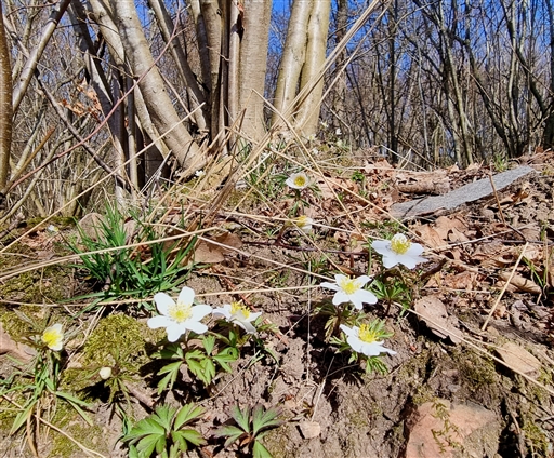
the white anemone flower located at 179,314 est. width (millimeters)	38
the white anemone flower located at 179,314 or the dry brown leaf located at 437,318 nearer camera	white anemone flower
